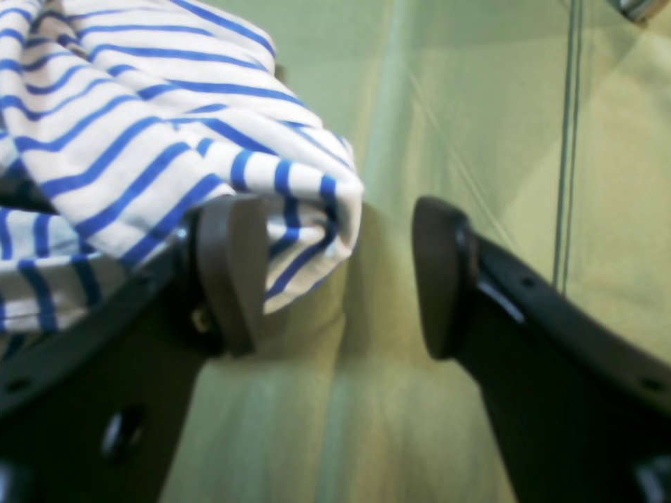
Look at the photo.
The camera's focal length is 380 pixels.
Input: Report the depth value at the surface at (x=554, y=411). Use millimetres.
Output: 63 millimetres.
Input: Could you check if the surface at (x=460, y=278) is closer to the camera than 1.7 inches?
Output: No.
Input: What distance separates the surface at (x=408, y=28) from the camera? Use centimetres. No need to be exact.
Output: 27 centimetres.
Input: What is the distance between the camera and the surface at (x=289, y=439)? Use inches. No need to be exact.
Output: 8 inches.
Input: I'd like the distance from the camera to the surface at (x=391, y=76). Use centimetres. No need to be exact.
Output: 26 centimetres.
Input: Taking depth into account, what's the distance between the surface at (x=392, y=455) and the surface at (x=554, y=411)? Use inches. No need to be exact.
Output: 6 inches.
